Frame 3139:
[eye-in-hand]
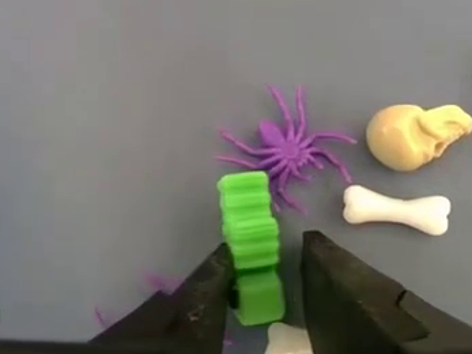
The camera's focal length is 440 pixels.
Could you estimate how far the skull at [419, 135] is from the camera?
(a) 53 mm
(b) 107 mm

b

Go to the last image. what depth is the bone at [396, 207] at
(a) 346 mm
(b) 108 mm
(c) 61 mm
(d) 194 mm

b

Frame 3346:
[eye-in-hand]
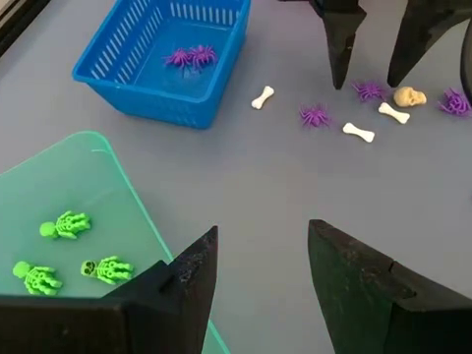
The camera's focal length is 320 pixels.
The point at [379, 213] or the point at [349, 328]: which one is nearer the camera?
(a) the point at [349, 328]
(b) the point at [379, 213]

a

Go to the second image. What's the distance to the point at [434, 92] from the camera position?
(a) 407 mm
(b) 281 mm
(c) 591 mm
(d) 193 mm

b

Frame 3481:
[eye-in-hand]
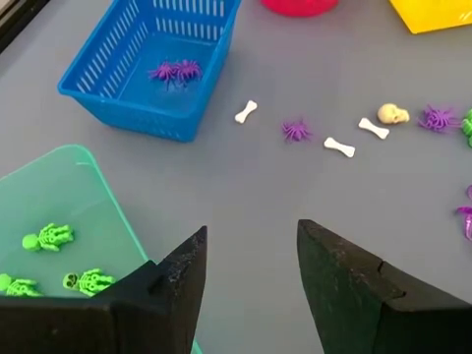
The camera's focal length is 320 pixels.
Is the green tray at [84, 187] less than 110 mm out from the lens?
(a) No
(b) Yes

a

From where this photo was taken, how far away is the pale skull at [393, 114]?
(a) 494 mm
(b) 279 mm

b

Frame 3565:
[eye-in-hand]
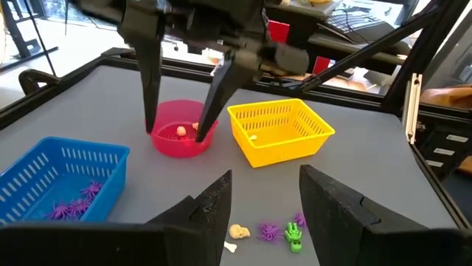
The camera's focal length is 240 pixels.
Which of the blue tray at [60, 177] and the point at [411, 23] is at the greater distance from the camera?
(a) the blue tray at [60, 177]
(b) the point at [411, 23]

b

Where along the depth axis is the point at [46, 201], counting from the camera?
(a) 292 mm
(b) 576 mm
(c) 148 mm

a

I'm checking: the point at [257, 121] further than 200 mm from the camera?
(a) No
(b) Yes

b

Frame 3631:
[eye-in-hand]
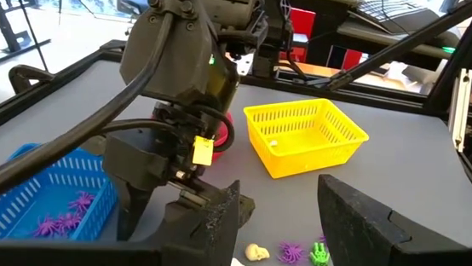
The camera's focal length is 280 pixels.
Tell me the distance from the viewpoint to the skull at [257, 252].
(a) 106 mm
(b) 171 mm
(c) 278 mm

c

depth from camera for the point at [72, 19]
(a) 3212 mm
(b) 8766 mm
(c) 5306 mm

a

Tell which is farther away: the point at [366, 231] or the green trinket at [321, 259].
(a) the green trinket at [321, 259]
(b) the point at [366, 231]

a

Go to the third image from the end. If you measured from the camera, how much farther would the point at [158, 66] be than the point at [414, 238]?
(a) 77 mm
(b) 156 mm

a

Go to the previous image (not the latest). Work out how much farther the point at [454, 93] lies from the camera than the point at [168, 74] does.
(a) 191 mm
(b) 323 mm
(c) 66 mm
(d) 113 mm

b

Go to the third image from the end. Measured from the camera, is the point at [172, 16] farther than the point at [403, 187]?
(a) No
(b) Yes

b

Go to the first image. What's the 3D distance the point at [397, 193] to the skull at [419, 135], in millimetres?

16 mm.

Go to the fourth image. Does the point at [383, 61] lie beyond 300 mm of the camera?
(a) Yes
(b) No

a

